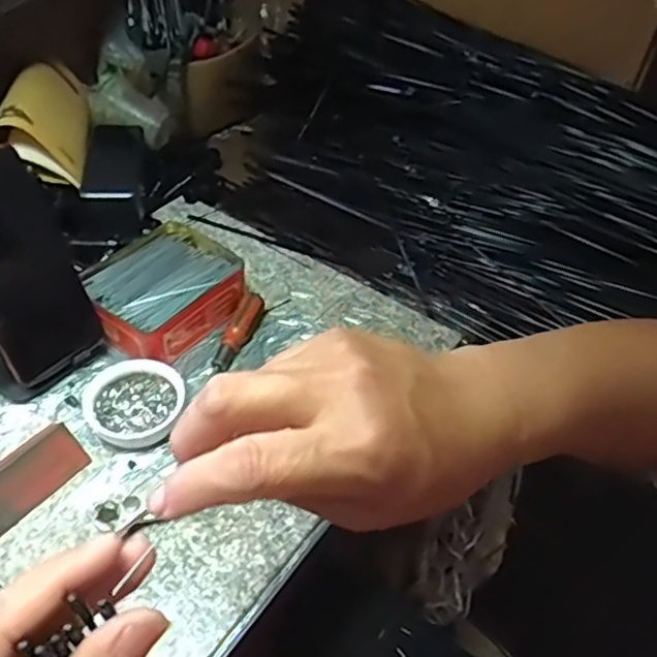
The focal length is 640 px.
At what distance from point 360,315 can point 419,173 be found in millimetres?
180

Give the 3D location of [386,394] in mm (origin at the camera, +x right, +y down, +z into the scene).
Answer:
(20, 22, 218)

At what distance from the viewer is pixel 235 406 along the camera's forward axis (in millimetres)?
214

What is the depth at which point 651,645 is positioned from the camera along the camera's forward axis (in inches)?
33.91

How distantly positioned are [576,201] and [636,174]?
0.189 feet

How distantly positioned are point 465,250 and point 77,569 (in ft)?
1.711

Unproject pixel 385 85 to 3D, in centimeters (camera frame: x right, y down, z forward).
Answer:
(6.3, -26.9, 70.8)

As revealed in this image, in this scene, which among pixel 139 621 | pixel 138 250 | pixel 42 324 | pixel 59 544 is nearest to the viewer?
pixel 139 621

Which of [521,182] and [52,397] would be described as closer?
[52,397]

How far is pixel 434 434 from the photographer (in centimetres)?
22.3

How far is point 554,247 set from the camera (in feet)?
2.002

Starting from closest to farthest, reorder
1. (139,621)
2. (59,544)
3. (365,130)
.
(139,621)
(59,544)
(365,130)

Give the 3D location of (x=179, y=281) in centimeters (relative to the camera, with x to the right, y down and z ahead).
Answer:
(-13.2, -4.2, 56.7)

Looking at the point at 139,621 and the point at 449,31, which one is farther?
the point at 449,31

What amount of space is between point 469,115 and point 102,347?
42.8cm

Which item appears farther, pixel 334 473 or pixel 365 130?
pixel 365 130

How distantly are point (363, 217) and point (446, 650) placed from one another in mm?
422

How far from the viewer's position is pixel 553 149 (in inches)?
24.51

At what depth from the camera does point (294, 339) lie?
0.578 metres

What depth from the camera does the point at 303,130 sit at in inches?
28.46

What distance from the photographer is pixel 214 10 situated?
85.9 cm

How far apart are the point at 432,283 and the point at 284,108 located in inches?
11.74

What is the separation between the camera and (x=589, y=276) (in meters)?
0.601
